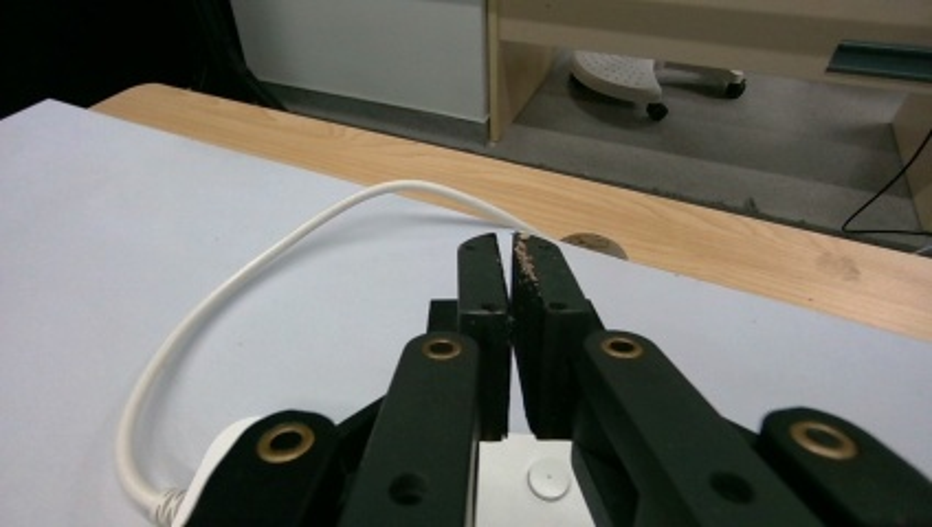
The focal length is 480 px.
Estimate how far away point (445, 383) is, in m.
0.064
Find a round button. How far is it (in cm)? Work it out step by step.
Location: (548, 475)
Opposite edges: (549, 460), (549, 499)
Size in the image = 499 - 460 = 39 px
Real size ≈ 1.3 cm
Distance from the camera = focal length · real size / size in the image = 480 · 1.3 / 39 = 16.0 cm
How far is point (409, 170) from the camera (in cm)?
40.7
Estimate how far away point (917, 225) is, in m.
1.246
